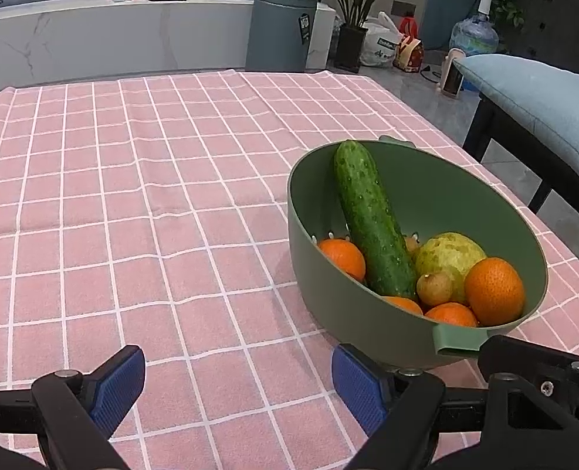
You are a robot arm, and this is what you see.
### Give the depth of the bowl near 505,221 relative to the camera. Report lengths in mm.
326

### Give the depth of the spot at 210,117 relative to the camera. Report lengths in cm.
52

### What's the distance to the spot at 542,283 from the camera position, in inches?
10

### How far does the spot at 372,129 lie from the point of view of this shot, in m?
0.57

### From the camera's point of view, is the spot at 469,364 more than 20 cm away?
Yes.

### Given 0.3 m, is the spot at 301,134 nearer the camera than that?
No.

